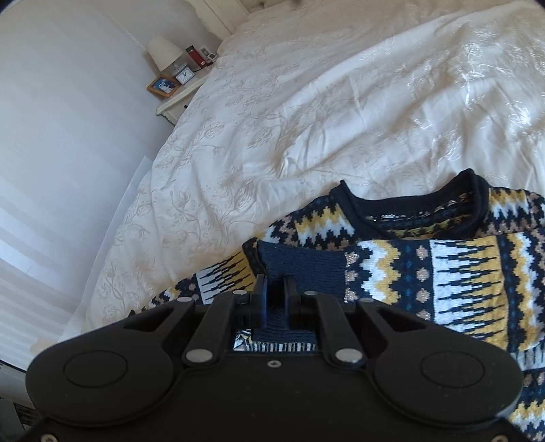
In terms of depth, which comes first from the camera: the round navy neckline seen at 459,190 or the point at 170,94? The round navy neckline seen at 459,190.
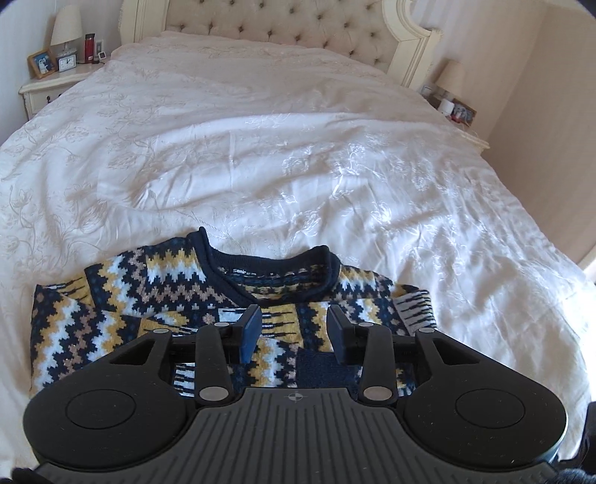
In terms of depth, which comes first from the camera: the tufted headboard seen at 282,29 or the white embroidered bedspread seen at 298,148? The white embroidered bedspread.
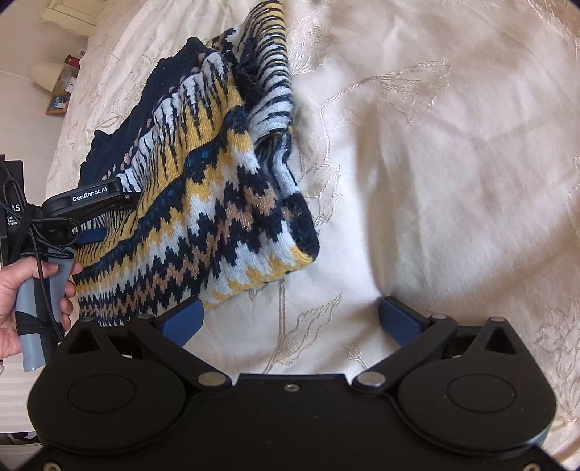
In terms of depth, which comes first from the camera: the folded zigzag-knit sweater seen at 203,188 or the point at 121,120? The folded zigzag-knit sweater seen at 203,188.
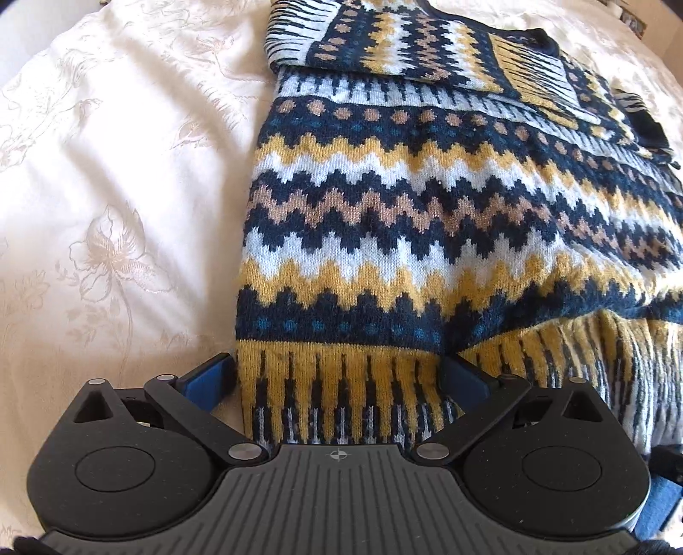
In terms of depth, which comes first from the camera: the cream embroidered bedspread seen at 107,214 or the point at 180,401? The point at 180,401.
